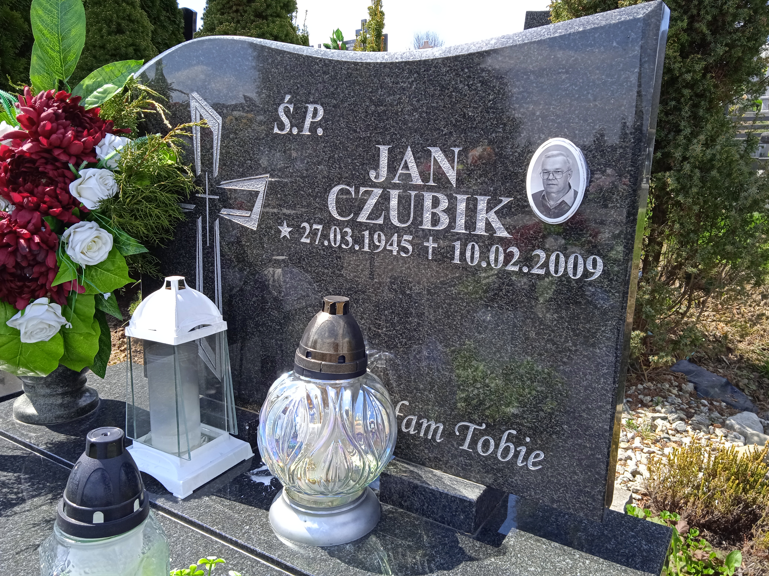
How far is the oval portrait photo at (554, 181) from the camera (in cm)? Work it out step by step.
Edge pixels: (557, 137), (557, 224)
True size: about 11.7 cm
Apparent size = 224 - 137 = 87 px
Focal length: about 620 px
Depth = focal length * true size / apparent size = 620 * 11.7 / 87 = 83.4 cm
